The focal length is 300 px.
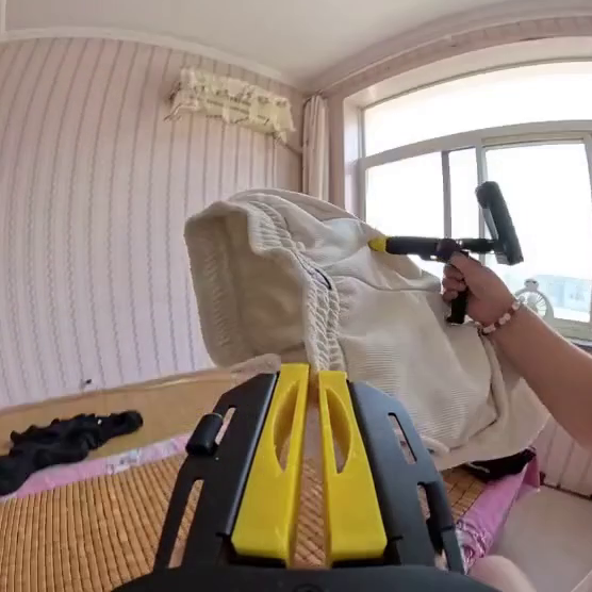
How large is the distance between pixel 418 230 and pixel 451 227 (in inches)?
11.48

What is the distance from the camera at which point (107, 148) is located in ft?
6.002

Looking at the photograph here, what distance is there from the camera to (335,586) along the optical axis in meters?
0.037

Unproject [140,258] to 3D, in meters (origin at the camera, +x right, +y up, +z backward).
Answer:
(-1.127, 0.313, -2.049)

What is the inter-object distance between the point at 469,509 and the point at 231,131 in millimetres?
2941

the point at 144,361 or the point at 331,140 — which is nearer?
the point at 144,361

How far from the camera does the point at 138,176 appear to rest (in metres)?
2.003

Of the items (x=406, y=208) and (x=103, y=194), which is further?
(x=406, y=208)

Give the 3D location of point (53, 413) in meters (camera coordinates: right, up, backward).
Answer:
(-1.477, -0.605, -1.366)

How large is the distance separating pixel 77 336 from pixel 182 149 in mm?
1580

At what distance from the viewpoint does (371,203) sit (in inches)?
108.37

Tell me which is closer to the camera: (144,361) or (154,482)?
(154,482)

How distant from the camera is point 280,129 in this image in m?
2.566

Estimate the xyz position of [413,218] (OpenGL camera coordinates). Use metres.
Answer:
(0.971, 0.683, -2.411)

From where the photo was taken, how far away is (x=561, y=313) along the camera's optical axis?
1496 mm

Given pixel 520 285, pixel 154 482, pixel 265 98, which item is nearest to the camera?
pixel 154 482

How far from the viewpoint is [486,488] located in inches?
28.93

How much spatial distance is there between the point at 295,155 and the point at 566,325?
2710 mm

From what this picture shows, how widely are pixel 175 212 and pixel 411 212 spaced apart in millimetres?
1894

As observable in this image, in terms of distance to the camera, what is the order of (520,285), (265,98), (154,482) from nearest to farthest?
(154,482)
(520,285)
(265,98)

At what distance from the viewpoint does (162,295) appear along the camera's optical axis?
2161 mm

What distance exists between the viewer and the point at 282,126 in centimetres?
256.2

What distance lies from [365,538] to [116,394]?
84.16 inches
